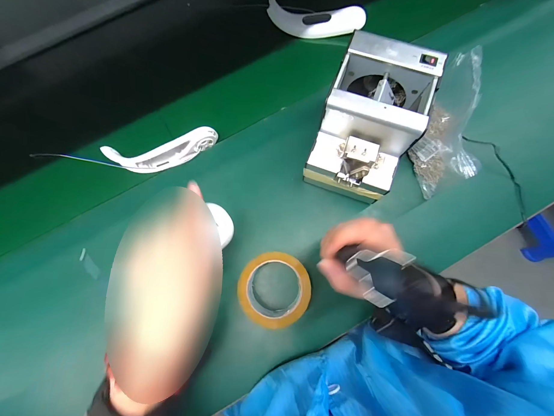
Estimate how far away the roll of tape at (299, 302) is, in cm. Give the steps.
Edge pixels: (274, 251), (274, 329)
Real size ≈ 11.9 cm
Size in the image = 329 - 251 = 78 px
Focal length ≈ 240 px
Depth = focal length * real size / size in the image = 240 * 11.9 / 78 = 36.6 cm
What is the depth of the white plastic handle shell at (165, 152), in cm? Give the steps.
Edge pixels: (105, 156), (218, 134)
Real size ≈ 20.6 cm
Size in the image = sqrt((218 - 105)^2 + (156 - 134)^2) = 115 px
Depth = focal length * real size / size in the image = 240 * 20.6 / 115 = 43.0 cm
